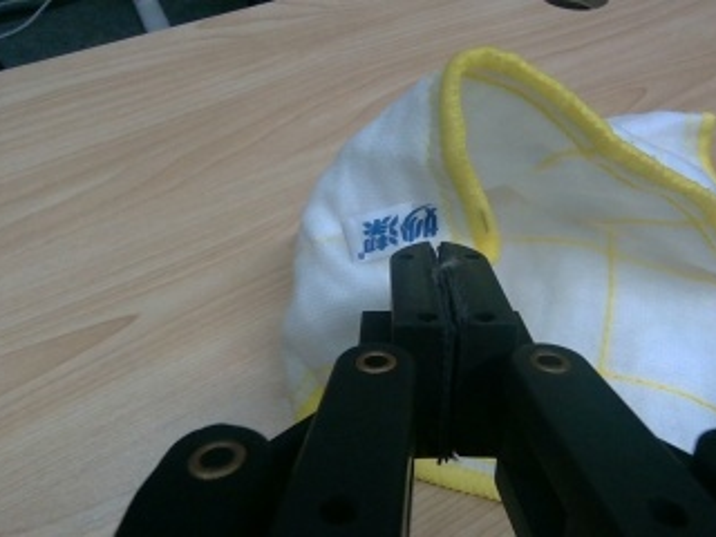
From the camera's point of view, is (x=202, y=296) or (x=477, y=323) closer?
(x=477, y=323)

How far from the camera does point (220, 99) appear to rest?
0.26 meters

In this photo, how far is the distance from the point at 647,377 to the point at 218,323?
144mm

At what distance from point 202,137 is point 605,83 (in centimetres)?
21.6

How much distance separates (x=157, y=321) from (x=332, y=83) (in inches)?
6.20

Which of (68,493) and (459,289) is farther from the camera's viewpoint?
(68,493)

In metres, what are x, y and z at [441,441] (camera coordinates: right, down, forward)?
(0.014, 0.030, 0.082)

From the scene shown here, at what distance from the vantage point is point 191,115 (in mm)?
254

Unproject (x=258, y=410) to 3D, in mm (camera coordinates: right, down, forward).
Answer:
(-33, 47, 163)

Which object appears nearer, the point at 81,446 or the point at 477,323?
the point at 477,323

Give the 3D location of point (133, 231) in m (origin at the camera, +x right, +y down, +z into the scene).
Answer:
(-0.094, -0.016, 0.211)

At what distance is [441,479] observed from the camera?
145 millimetres

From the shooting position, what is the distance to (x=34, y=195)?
22.5cm

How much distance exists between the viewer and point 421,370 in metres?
0.08

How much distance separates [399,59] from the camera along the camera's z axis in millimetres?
278

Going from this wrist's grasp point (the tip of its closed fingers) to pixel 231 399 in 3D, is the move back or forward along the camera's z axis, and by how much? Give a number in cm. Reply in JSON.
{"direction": "forward", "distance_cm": 5.3}

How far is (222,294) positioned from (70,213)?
8.5 centimetres

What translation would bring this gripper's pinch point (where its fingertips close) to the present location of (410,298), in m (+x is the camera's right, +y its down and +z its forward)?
(-0.007, -0.002, -0.025)

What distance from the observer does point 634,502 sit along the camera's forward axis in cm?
4.6

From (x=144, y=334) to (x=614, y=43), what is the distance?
29.8 cm

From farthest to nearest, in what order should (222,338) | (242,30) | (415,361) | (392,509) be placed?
(242,30) → (222,338) → (415,361) → (392,509)

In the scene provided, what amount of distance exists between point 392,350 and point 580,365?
0.093 feet

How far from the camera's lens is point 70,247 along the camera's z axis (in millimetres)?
207

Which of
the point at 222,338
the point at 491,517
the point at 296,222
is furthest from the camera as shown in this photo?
the point at 296,222

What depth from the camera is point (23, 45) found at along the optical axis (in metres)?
1.42

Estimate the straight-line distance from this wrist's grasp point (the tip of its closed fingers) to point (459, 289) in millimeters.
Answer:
25

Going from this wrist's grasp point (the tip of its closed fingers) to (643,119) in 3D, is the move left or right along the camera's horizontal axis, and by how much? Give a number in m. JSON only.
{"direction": "right", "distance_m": 0.112}
